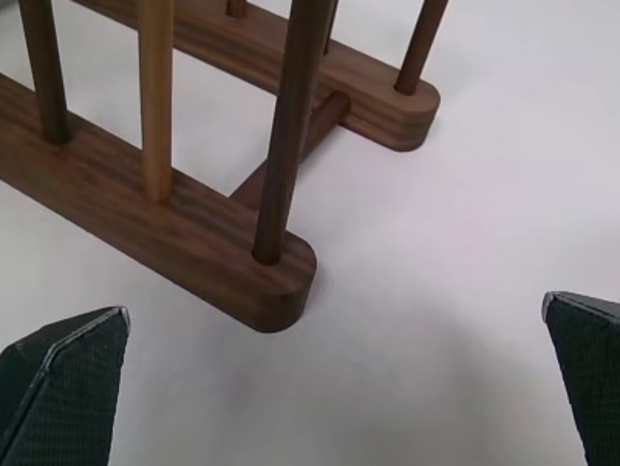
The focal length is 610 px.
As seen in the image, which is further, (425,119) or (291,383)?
(425,119)

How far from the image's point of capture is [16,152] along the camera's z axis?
0.187 metres

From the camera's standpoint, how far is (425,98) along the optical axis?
0.793 feet

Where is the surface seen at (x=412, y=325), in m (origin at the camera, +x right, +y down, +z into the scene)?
(0.030, 0.028, 0.181)

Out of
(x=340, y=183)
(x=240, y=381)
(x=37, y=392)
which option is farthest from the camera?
(x=340, y=183)

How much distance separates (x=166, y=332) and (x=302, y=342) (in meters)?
0.038

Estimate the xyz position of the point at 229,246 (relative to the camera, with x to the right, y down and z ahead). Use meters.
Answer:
(-0.023, 0.004, 0.172)

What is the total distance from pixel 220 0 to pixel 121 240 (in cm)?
13.1

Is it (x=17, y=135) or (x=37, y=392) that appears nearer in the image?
(x=37, y=392)

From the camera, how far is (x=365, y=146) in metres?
0.241

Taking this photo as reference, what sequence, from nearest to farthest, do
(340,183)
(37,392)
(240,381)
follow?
1. (37,392)
2. (240,381)
3. (340,183)

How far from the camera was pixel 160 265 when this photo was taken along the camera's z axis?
0.586 ft

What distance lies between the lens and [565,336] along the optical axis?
0.099 metres

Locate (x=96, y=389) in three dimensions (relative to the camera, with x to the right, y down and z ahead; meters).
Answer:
(-0.031, 0.022, 0.085)

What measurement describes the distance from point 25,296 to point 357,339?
0.096 meters

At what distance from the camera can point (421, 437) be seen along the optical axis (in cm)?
15.5

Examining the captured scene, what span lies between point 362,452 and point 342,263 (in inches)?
2.49

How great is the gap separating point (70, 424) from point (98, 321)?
0.019 metres

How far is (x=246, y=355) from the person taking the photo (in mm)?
166

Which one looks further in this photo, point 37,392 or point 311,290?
point 311,290

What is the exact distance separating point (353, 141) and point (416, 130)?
24 millimetres

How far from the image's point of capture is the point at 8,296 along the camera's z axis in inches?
6.61

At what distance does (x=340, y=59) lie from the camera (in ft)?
0.817
